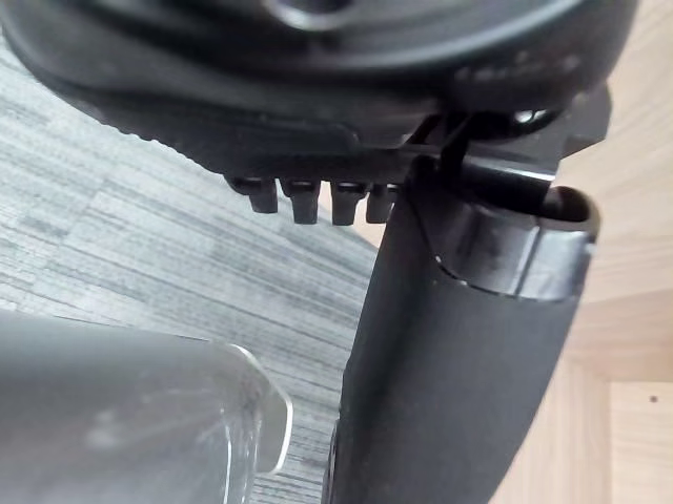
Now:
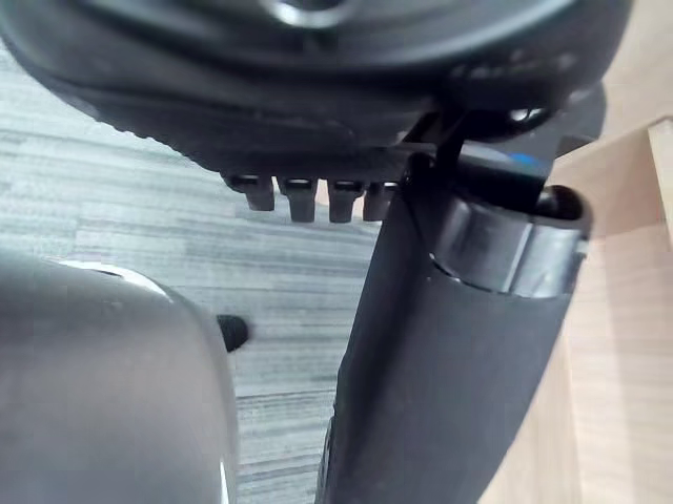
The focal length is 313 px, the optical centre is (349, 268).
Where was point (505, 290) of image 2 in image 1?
moved
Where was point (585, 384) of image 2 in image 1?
out of view
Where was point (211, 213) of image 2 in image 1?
[254, 221]
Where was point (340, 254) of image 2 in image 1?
hidden
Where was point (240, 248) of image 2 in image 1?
[272, 268]
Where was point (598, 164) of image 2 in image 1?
out of view
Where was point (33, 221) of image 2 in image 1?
[55, 164]
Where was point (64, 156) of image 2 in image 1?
hidden
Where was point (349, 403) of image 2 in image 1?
on the gripper
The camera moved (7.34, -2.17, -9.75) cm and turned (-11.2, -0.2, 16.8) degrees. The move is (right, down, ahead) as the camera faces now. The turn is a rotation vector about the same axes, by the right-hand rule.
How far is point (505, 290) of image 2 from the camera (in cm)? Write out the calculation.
Same point in image 1: it moved, so can't triangulate
Depth ≈ 3.7 cm
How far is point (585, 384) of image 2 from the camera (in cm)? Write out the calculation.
Same point in image 1: out of view, so can't triangulate
Depth ≈ 66.4 cm
